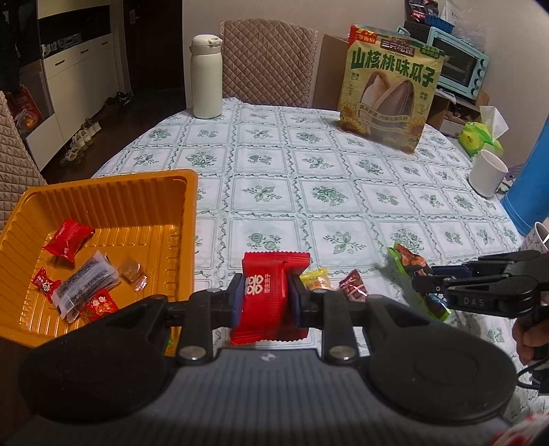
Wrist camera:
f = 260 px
### Order the spot at pixel (423, 306) and the spot at pixel (115, 172) by distance to the camera: which is closest? Use a full sentence.
When the spot at pixel (423, 306) and the spot at pixel (115, 172) are compared by distance to the camera, the closer is the spot at pixel (423, 306).

### Distance between the spot at pixel (150, 185) and the spot at pixel (423, 306) please
Measure in cm. Roughly is fine. Use a full sentence.
The vector from the spot at pixel (150, 185) to the spot at pixel (423, 306) has a length of 35 centimetres.

### From this vantage point, how far off is the spot at pixel (176, 270)? Measure in cm. Roughly is fine. Use a full sentence.
The z-distance from the camera to the spot at pixel (176, 270) is 26 centimetres.

